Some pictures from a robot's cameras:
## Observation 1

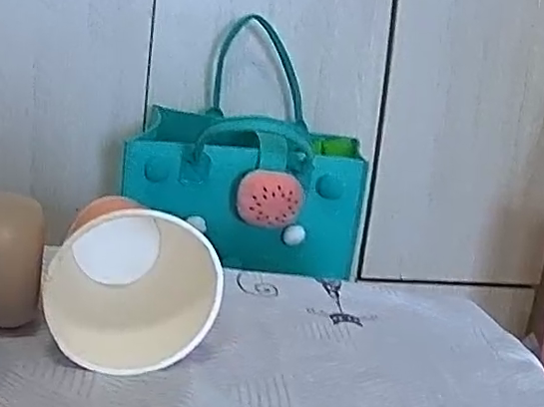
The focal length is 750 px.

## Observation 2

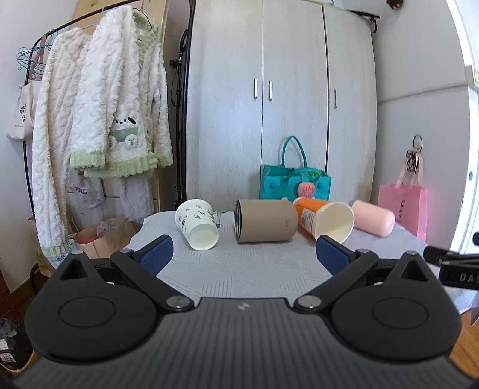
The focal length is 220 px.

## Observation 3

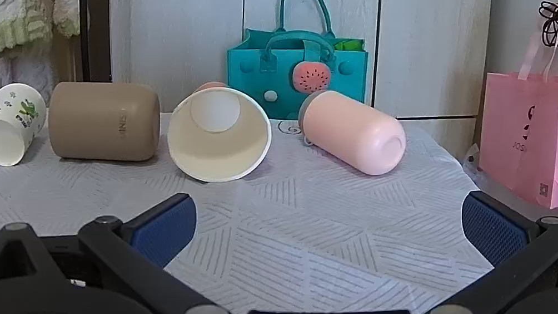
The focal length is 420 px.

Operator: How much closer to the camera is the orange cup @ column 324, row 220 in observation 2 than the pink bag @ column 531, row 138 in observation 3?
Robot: 0.437 meters
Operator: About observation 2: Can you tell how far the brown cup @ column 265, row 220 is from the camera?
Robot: approx. 0.350 meters
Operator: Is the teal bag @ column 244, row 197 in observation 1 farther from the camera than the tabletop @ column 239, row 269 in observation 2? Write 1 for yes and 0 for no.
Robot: 1
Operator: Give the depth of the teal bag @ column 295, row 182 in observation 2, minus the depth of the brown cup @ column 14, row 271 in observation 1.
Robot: 0.476 meters
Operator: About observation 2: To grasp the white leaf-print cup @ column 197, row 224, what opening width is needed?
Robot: approx. 0.061 meters
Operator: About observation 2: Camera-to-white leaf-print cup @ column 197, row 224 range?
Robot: approx. 0.328 meters
